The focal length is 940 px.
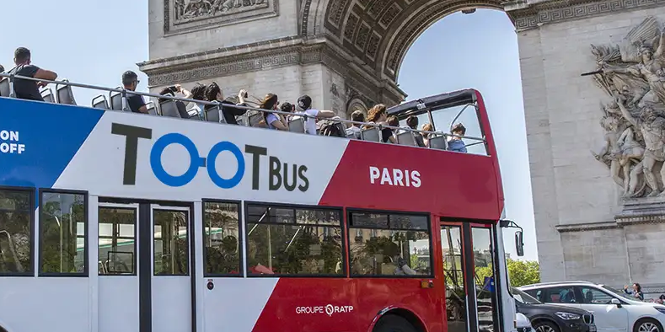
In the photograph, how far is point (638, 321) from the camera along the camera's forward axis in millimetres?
20280

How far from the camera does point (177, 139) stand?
9.48 metres

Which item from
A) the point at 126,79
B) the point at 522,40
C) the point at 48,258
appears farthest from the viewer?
the point at 522,40

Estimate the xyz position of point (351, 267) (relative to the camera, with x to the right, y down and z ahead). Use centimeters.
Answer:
(20, 117, 1094)

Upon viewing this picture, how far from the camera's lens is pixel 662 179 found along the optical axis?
24805 millimetres

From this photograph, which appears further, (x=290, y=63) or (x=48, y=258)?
(x=290, y=63)

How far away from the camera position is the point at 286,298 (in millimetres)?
10191

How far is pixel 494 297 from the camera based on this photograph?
1272 centimetres

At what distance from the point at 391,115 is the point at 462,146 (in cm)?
127

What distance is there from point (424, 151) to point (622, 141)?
1463 cm

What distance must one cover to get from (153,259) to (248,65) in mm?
20514

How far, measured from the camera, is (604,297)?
20.7 meters

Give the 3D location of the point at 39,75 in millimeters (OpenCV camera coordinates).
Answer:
(-2789, -866, 8674)

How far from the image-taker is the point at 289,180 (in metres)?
10.4

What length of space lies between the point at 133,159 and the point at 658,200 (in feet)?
61.1

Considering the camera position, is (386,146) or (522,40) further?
(522,40)

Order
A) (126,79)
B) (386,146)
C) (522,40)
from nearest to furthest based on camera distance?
(126,79), (386,146), (522,40)

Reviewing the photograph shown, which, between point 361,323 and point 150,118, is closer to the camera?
point 150,118

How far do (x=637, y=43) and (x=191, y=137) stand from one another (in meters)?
18.5

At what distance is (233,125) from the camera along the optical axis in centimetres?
1005

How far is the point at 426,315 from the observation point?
11.9m

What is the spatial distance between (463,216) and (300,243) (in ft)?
9.46

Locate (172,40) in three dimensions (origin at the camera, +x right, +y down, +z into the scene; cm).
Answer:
(-520, -409, 3017)
